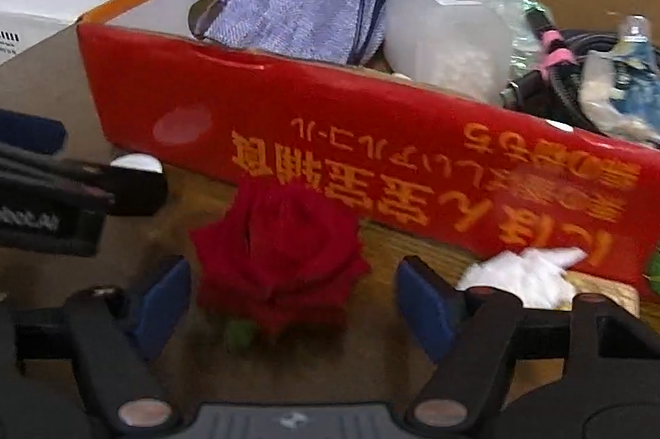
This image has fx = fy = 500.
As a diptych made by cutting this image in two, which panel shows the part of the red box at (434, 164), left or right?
Right
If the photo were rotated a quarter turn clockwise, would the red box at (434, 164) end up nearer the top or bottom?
Bottom
